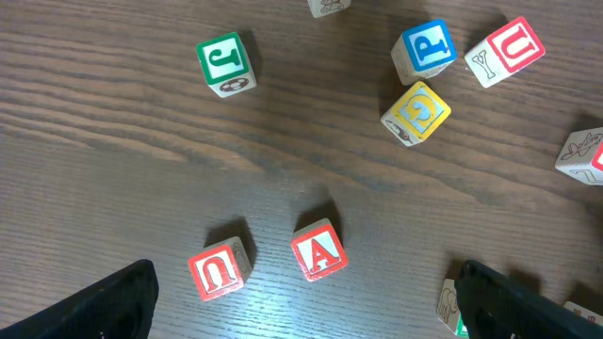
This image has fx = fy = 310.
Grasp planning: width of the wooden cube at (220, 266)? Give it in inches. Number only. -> 1.4
